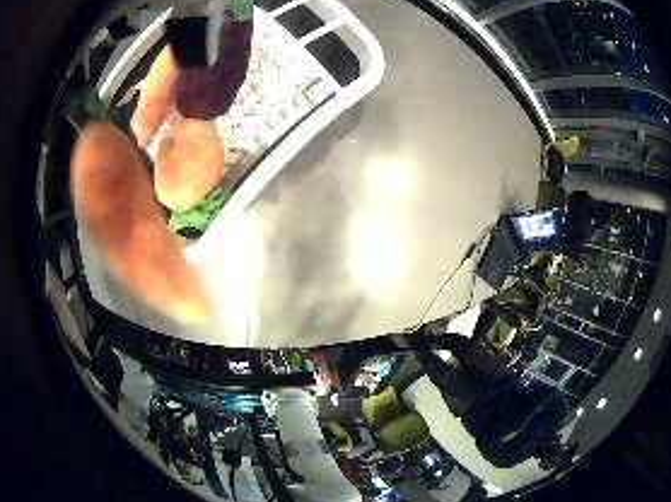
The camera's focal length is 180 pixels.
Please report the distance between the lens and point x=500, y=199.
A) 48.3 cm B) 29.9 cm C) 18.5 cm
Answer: A
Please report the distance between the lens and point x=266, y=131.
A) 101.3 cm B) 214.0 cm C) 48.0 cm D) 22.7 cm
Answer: D
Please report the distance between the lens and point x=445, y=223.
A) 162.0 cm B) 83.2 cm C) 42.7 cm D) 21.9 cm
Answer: C
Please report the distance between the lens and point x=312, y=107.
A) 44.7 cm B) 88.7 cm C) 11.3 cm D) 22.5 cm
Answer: D
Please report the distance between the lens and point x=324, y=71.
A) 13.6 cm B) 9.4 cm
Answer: A
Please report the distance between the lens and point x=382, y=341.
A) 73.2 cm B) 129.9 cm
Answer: B
